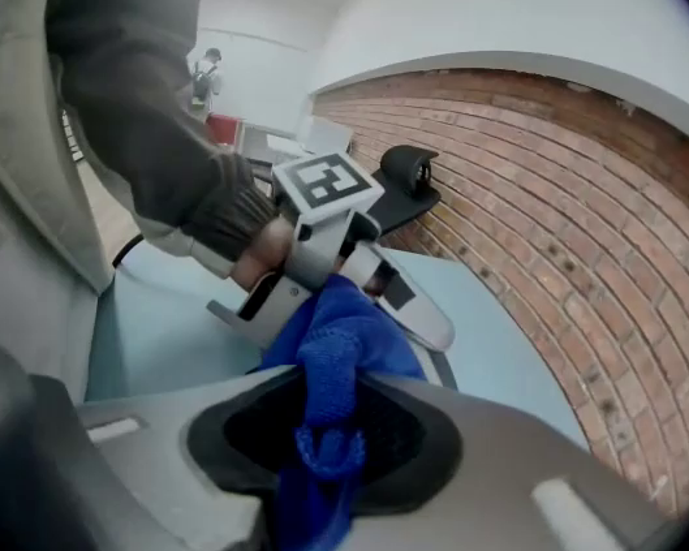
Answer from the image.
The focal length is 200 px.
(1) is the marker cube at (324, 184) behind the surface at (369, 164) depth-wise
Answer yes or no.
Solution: no
